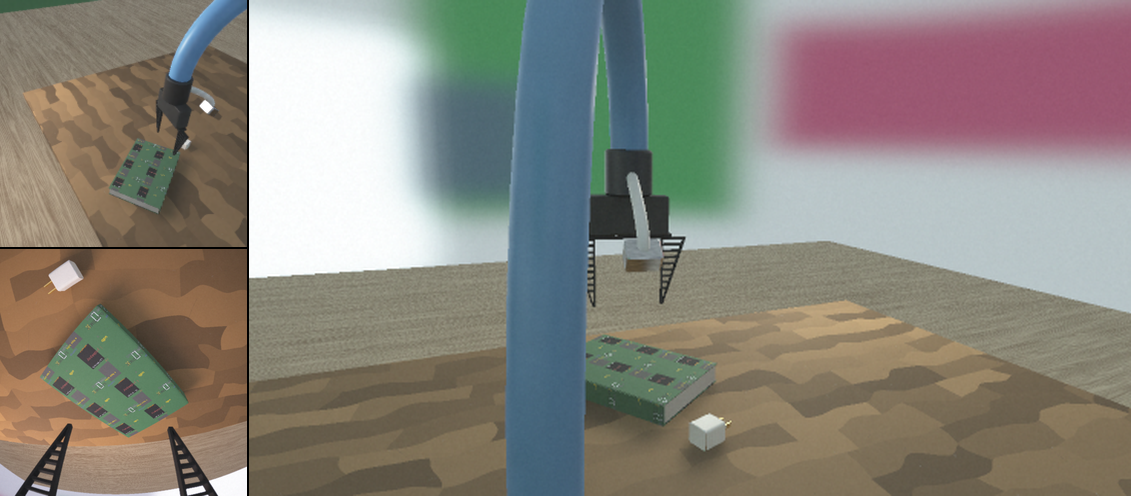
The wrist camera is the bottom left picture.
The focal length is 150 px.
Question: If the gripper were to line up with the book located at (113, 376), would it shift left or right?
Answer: Left.

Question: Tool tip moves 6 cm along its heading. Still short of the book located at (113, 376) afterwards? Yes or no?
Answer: Yes.

